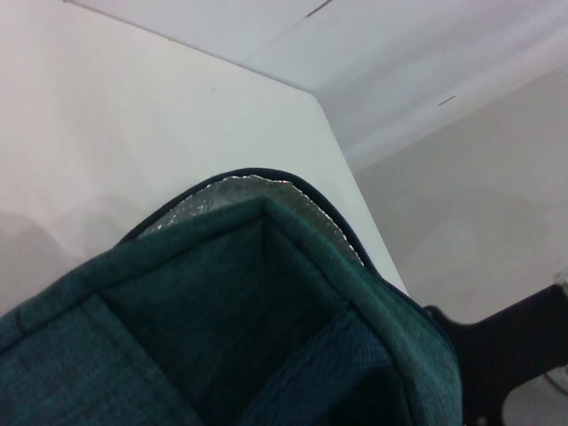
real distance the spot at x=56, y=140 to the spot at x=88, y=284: 9.4 inches
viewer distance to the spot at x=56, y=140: 14.5 inches
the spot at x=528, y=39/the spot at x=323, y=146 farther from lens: the spot at x=528, y=39
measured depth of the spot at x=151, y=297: 6.5 inches
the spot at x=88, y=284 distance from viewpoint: 6.2 inches
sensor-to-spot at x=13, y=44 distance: 14.7 inches
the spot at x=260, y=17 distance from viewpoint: 22.6 inches
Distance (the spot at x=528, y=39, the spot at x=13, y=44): 36.0 inches
